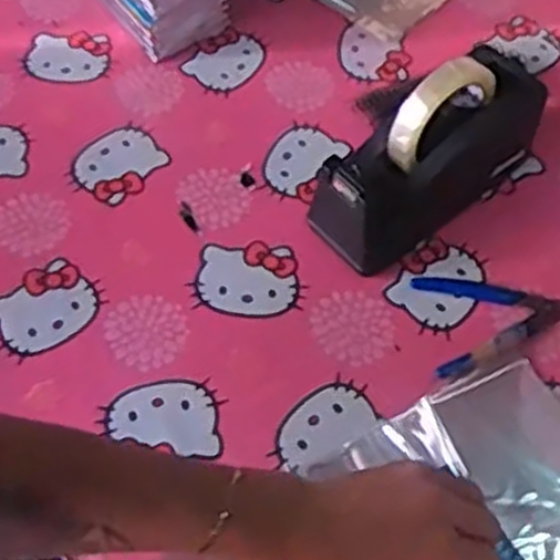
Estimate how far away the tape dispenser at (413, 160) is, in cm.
71.9
